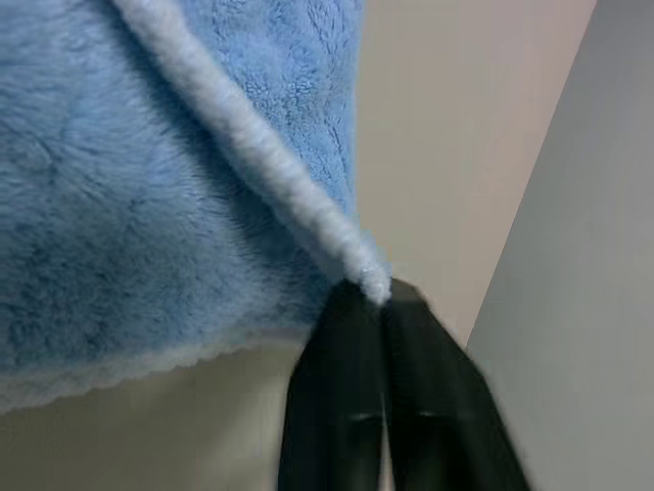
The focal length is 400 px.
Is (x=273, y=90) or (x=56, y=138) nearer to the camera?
(x=56, y=138)

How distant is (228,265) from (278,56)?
0.143ft

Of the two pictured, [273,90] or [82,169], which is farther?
[273,90]

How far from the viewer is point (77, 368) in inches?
2.79

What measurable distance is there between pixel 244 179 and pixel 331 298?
0.027 meters

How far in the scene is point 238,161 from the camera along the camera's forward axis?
71 millimetres

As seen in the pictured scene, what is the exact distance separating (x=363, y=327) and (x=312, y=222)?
0.073 feet

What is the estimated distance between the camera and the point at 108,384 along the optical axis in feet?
0.254

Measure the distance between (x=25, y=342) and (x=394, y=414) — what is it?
0.060 meters

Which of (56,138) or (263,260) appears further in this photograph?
(263,260)

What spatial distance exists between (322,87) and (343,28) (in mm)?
14

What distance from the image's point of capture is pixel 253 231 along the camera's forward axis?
0.079 metres

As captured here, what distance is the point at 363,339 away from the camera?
6.8cm

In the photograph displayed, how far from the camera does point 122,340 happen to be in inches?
2.91

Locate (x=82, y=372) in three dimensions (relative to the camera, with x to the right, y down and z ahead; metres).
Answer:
(-0.043, 0.023, 0.072)

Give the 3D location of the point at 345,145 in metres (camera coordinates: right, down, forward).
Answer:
(0.006, -0.025, 0.099)

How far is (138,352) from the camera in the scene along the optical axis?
0.253 feet

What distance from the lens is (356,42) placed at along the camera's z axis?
9.4 cm

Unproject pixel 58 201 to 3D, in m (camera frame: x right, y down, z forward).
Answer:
(-0.040, -0.007, 0.060)

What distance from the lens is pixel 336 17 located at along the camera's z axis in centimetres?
8.8
